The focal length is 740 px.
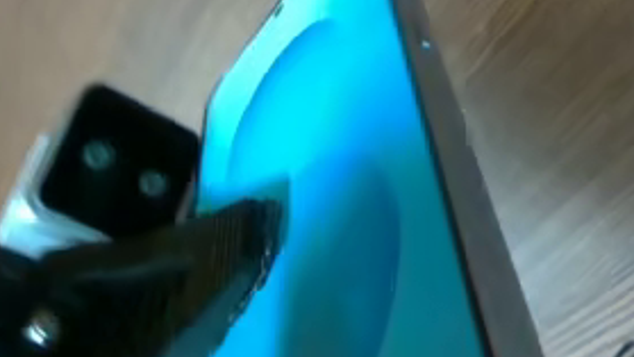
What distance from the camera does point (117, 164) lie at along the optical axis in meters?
0.215

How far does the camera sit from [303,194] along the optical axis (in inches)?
5.14

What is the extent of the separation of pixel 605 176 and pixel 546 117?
39 mm

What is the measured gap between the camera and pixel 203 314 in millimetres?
128

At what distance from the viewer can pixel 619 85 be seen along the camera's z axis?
0.335 metres

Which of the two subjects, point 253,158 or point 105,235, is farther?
point 105,235

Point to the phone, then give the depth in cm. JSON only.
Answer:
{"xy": [344, 233], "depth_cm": 11.1}

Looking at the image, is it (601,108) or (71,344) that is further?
(601,108)

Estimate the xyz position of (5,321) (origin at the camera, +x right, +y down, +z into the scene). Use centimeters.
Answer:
(-7.0, 3.2, 16.7)

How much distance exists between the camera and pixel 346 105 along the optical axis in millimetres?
127

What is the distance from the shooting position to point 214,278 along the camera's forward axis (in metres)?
0.131

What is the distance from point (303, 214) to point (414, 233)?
0.037 m

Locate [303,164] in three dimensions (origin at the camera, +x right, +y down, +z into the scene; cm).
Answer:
(-0.3, -0.3, 13.5)

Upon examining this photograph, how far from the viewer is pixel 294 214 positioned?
0.433ft

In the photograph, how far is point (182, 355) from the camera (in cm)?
12.9

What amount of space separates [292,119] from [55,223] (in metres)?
0.090

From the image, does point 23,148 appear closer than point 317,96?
No

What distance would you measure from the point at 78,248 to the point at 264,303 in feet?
0.194
